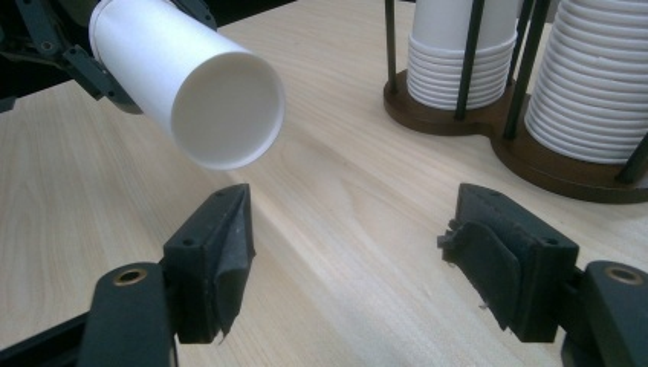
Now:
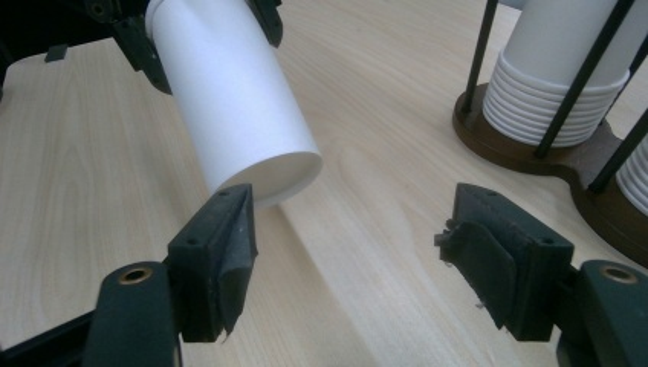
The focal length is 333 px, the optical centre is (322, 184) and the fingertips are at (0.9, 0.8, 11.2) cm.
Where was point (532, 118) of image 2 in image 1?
[445, 85]
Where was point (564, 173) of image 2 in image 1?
[484, 129]
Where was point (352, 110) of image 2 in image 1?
[292, 110]
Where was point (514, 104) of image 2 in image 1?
[429, 76]
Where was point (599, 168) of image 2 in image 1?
[506, 117]
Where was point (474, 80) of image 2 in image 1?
[393, 64]
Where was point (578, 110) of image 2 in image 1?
[480, 71]
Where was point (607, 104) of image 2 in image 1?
[506, 62]
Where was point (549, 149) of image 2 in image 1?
[465, 110]
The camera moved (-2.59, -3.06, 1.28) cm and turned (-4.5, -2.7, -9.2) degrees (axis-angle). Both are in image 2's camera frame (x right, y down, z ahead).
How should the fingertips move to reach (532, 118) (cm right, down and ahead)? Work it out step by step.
Same point in image 1: (445, 85)
Lens distortion: small
With the camera's turn undone = (445, 85) rotated by (4.5, 2.7, 9.2) degrees = (484, 77)
Disparity in x = 484 - 532 = -48 px
Pixels from centre = 484 - 322 = 162 px
Depth = (focal length * move right - pixels from centre * move ahead) / disparity = (333 * (-2.59) - 162 * 1.28) / (-48) = (-862.47 - 207.36) / (-48) = -1069.83 / (-48) = 22.3 cm
Right of the camera ≈ 14.2 cm
Down from the camera ≈ -4.5 cm
From the fingertips = (right, down, depth) - fingertips = (14.2, -4.5, 22.3) - (0.9, 0.8, 11.2) = (13.3, -5.3, 11.1) cm
Is that point where the fingertips would close? no
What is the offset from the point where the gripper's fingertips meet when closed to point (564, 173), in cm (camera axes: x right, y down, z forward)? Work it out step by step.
Same point in image 1: (484, 129)
Lens distortion: small
With the camera's turn undone = (484, 129) rotated by (4.5, 2.7, 9.2) degrees = (515, 129)
Disparity in x = 515 - 564 = -49 px
Pixels from centre = 515 - 322 = 193 px
Depth = (focal length * move right - pixels from centre * move ahead) / disparity = (333 * (-2.59) - 193 * 1.28) / (-49) = (-862.47 - 247.04) / (-49) = -1109.51 / (-49) = 22.6 cm
Right of the camera ≈ 16.6 cm
Down from the camera ≈ -0.8 cm
From the fingertips = (right, down, depth) - fingertips = (16.6, -0.8, 22.6) - (0.9, 0.8, 11.2) = (15.7, -1.6, 11.4) cm
Is that point where the fingertips would close? no
